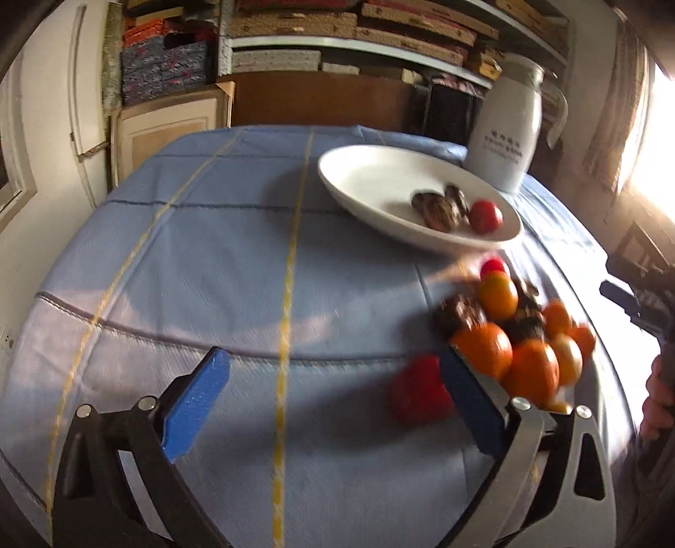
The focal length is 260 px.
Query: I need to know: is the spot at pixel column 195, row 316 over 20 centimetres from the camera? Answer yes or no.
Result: No
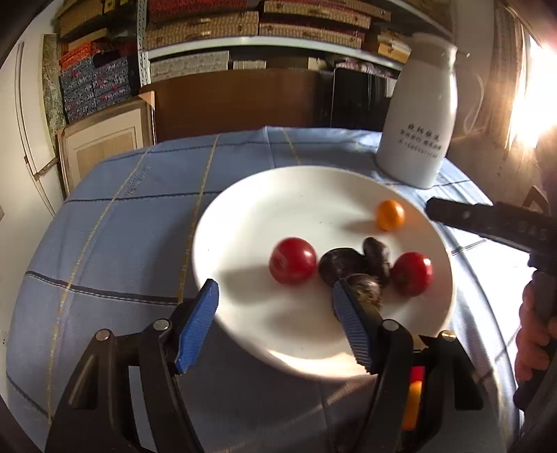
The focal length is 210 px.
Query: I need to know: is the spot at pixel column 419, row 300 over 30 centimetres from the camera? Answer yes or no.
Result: No
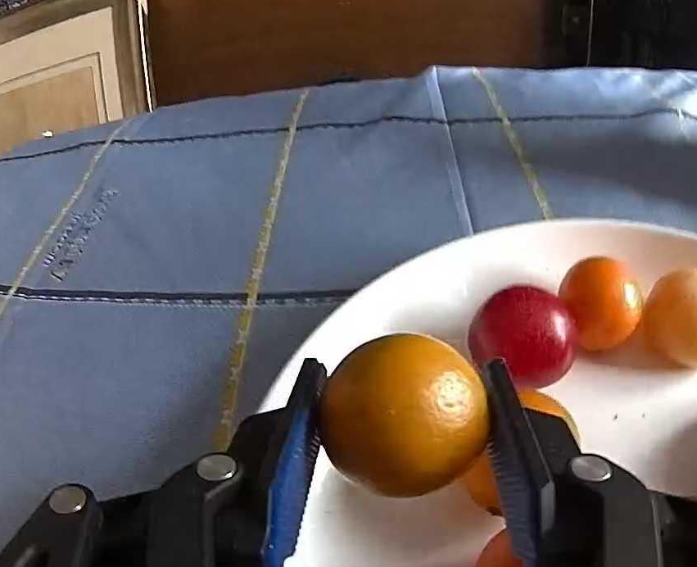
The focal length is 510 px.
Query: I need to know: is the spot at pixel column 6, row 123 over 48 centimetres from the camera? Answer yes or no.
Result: Yes
